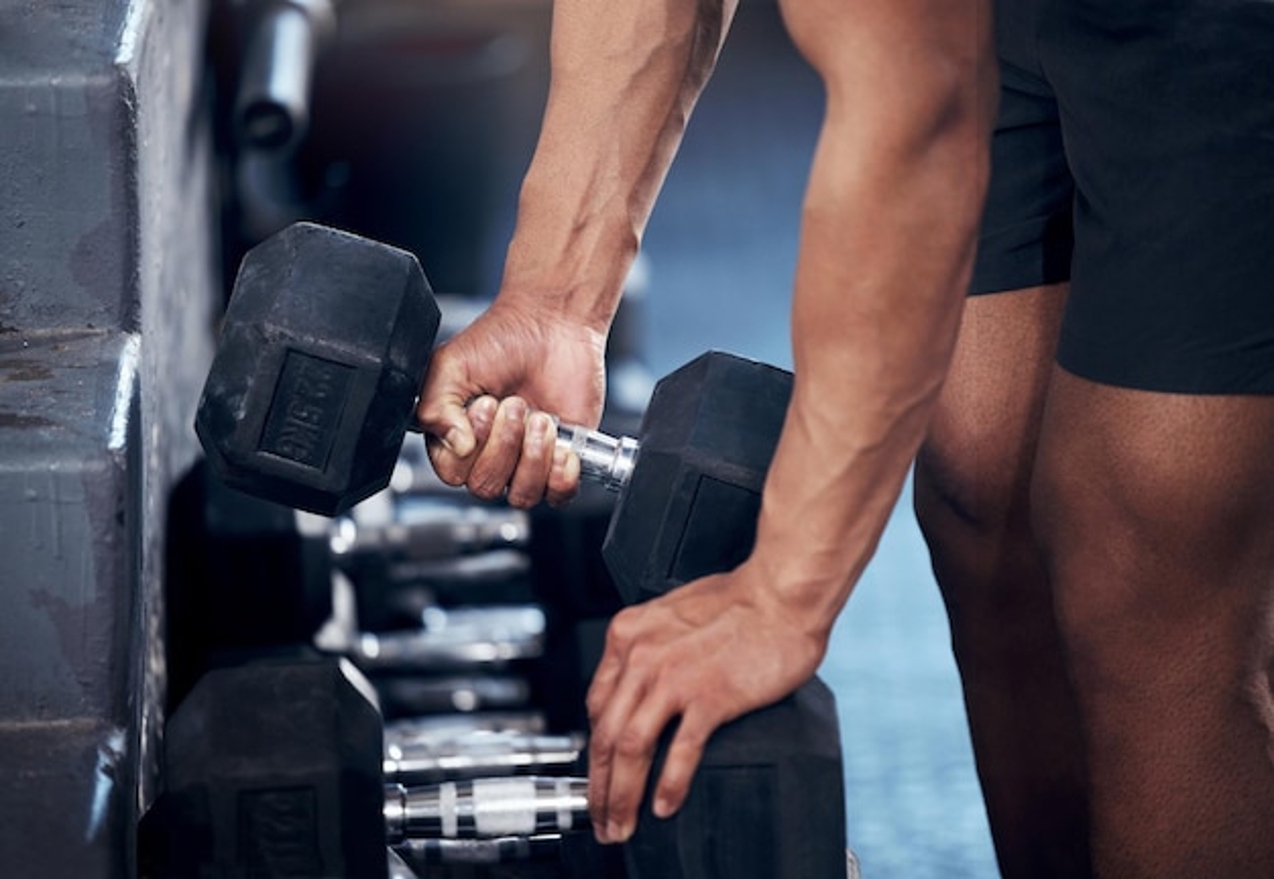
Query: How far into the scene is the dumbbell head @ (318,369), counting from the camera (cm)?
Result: approximately 162 centimeters
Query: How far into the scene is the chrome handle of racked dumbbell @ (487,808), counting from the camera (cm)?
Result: approximately 161 centimeters
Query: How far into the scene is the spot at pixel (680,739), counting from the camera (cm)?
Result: approximately 153 centimeters
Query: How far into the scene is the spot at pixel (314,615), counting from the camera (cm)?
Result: approximately 208 centimeters
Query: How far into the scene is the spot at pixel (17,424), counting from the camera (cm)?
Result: approximately 154 centimeters
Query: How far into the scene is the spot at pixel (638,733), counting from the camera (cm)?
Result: approximately 153 centimeters
